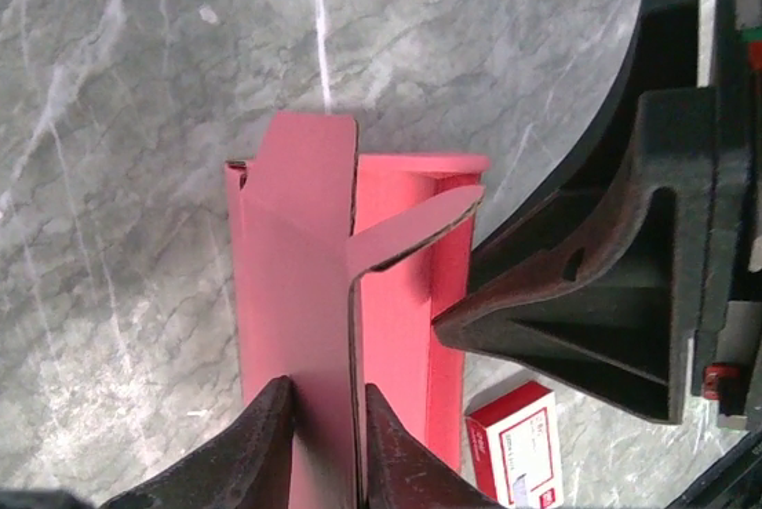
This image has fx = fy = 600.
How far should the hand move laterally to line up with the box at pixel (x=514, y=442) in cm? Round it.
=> 8 to the right
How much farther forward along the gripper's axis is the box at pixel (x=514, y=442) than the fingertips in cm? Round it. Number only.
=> 4
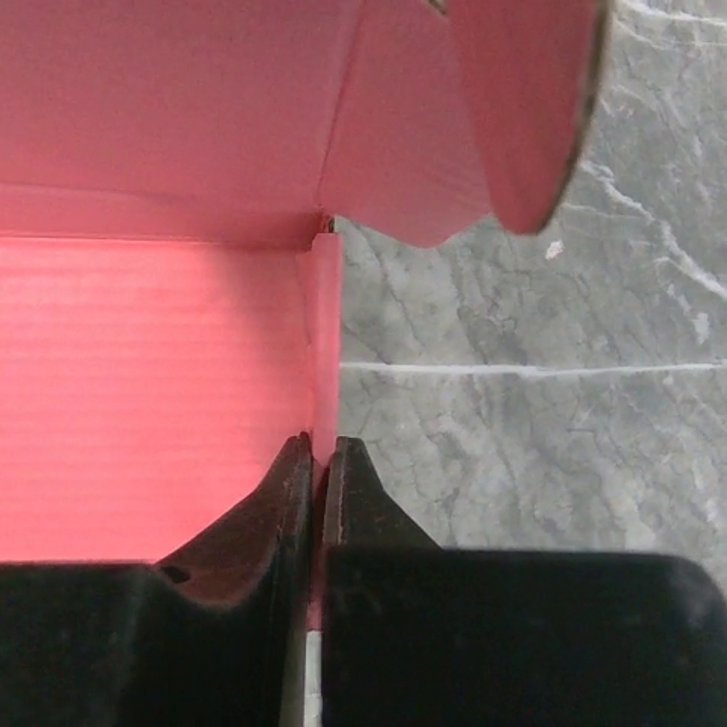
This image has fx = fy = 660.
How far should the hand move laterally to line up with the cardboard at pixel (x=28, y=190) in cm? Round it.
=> 6 to the left
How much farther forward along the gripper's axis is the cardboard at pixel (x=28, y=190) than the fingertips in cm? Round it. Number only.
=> 3
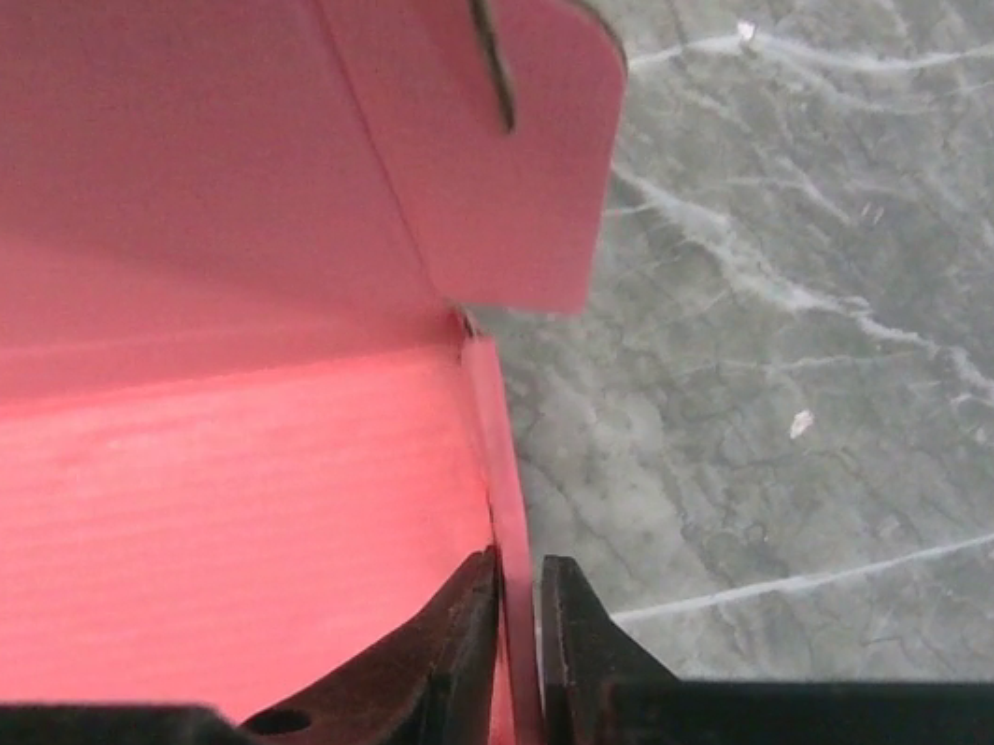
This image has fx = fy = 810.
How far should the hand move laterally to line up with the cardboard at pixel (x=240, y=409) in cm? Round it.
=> 5 to the left
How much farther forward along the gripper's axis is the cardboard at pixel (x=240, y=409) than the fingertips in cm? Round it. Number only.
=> 2
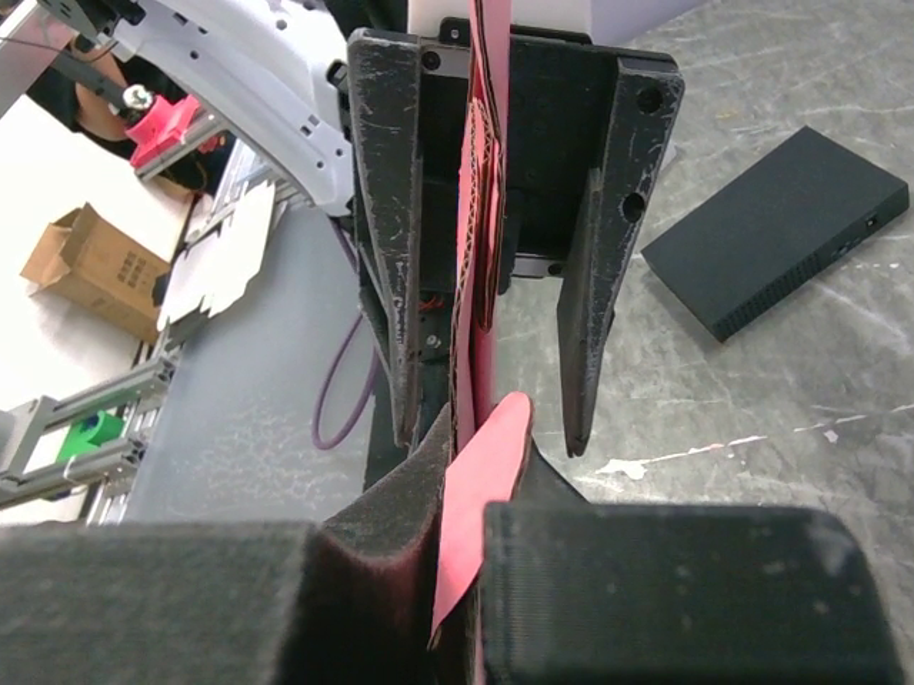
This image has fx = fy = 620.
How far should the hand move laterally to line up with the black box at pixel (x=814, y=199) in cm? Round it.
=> 22 to the right
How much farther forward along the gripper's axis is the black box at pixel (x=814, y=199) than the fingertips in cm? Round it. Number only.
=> 28
